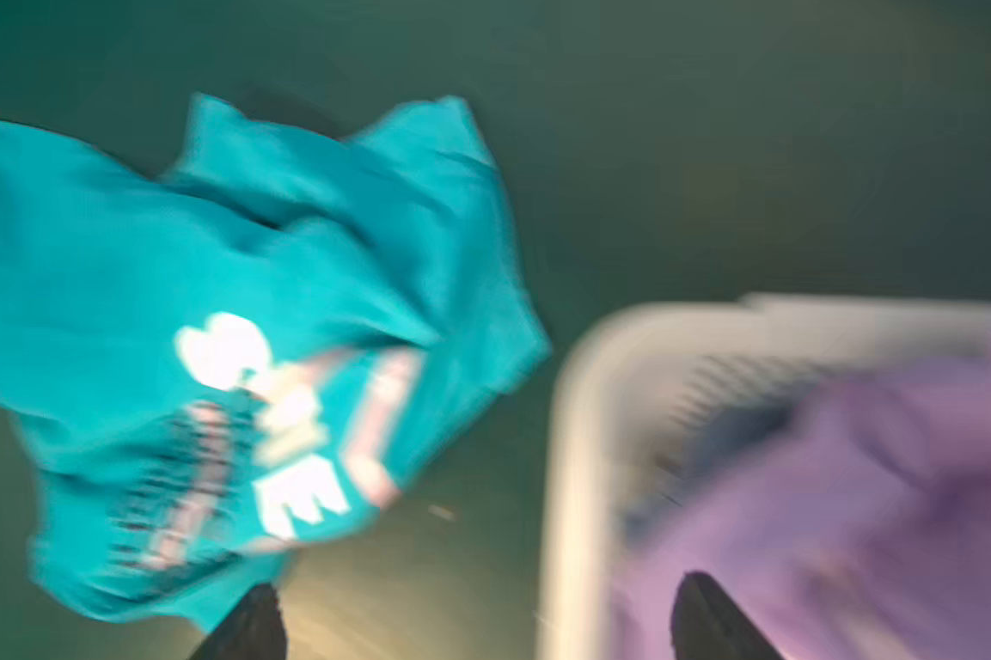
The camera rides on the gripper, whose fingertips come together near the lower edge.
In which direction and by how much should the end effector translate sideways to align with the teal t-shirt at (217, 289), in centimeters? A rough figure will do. 11 centimeters to the left.
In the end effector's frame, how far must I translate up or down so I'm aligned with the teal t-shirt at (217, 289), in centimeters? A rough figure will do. 3 centimeters down.
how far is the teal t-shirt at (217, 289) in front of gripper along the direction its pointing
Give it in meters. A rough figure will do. ~0.17 meters.
